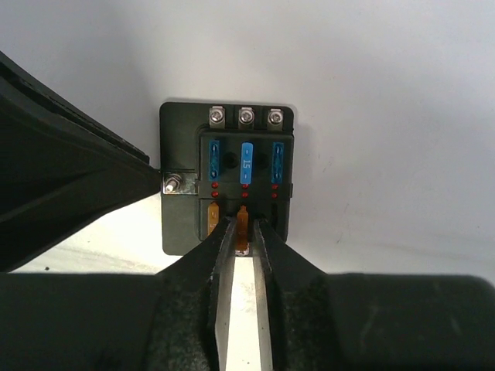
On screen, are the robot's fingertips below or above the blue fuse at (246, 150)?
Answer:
below
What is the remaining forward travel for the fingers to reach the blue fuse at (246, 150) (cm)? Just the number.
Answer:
2.3
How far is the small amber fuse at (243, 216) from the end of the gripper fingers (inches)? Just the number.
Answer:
0.2
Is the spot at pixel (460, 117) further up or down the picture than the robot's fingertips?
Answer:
up
